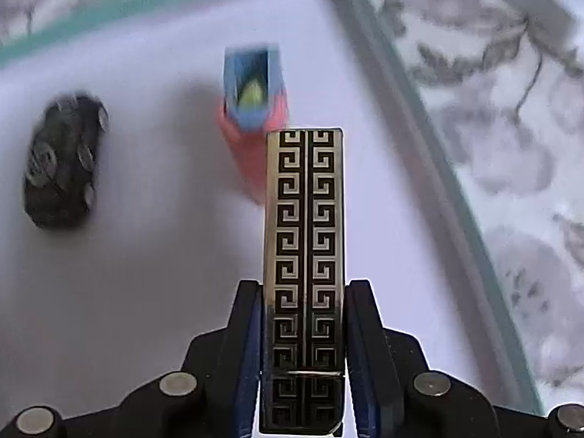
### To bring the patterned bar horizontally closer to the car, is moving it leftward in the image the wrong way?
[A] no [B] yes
[A] no

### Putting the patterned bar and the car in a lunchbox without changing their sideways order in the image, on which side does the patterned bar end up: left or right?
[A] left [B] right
[B] right

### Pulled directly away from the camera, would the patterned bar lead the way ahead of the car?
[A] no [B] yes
[A] no

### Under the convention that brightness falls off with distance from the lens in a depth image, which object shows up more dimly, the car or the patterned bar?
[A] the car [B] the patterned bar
[A] the car

